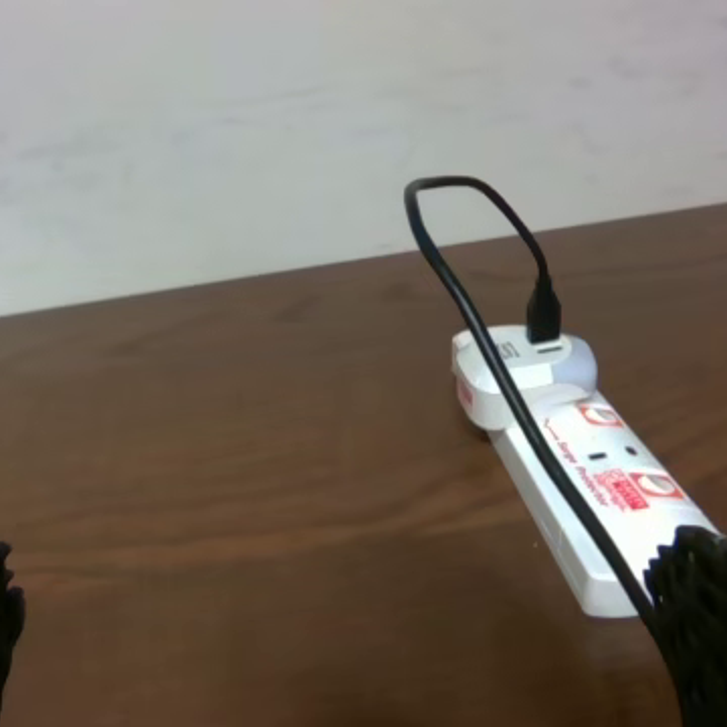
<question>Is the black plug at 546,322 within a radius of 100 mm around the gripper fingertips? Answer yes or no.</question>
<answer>No</answer>
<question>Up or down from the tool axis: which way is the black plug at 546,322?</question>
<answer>Down</answer>
